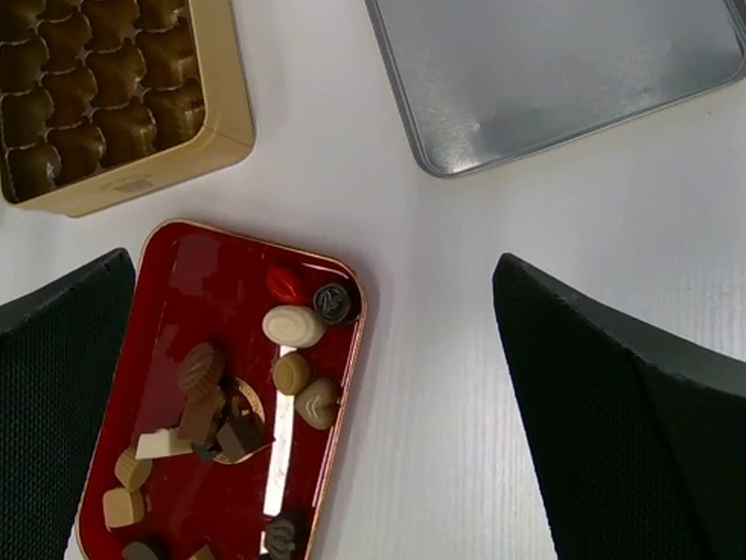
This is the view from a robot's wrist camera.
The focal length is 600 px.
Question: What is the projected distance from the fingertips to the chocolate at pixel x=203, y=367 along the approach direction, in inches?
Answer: 3.0 inches

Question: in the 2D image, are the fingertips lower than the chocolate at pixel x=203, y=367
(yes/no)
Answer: no

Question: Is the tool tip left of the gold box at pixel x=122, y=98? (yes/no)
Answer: no

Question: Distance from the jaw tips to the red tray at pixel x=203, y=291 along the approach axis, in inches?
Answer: 5.1 inches

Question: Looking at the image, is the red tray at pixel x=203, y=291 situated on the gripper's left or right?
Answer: left

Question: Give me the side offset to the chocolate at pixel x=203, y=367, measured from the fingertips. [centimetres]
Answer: left by 7.2 centimetres

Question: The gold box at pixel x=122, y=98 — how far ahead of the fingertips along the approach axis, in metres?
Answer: 0.231 metres

